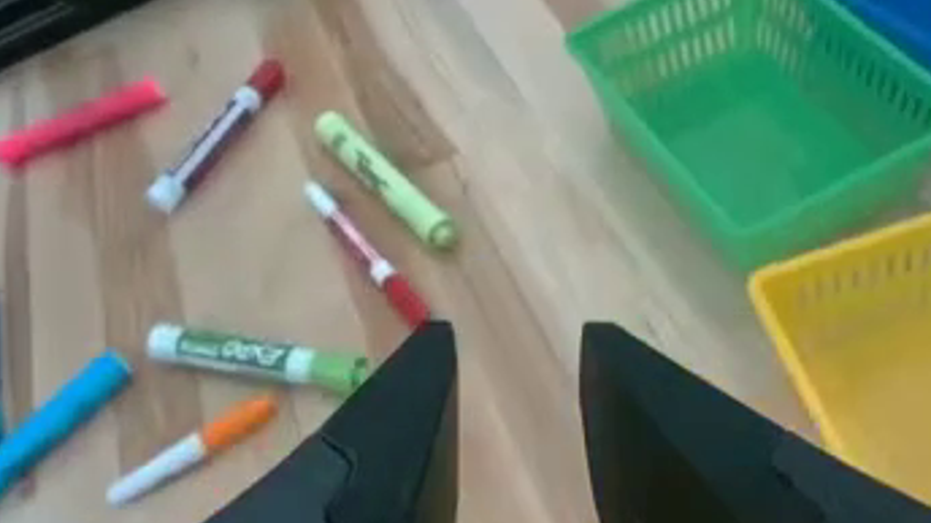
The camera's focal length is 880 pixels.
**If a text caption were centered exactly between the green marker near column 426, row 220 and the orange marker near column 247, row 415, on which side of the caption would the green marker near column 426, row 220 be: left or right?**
right

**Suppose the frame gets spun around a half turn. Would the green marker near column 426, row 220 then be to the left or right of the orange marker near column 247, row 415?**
left

